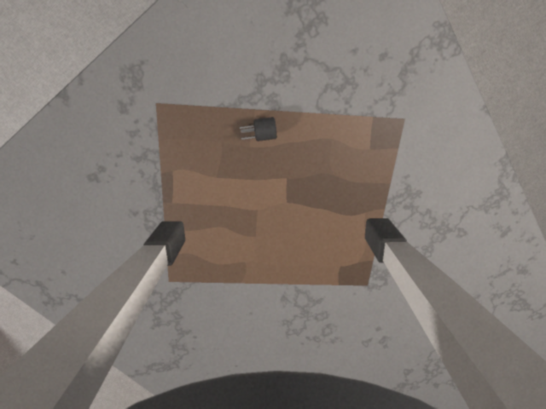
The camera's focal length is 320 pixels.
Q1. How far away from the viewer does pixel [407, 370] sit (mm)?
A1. 580

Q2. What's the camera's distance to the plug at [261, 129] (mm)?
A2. 364

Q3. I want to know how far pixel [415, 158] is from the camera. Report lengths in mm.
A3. 421

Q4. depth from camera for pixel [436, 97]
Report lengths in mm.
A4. 392

